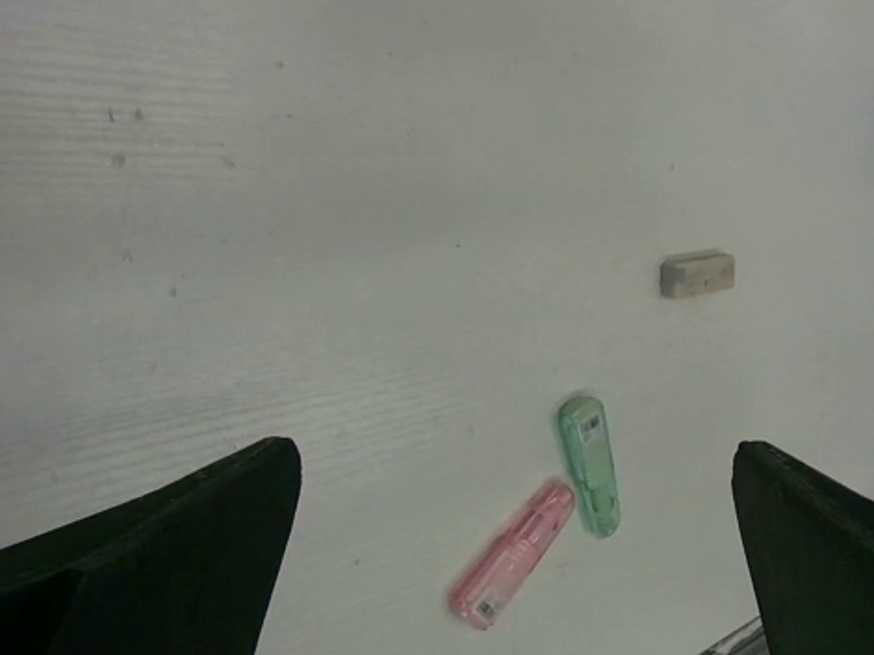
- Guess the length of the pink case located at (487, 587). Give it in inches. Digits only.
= 3.3
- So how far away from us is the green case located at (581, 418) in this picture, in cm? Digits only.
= 37.8
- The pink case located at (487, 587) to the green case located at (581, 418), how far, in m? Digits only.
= 0.097
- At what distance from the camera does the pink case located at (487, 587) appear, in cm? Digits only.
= 35.3
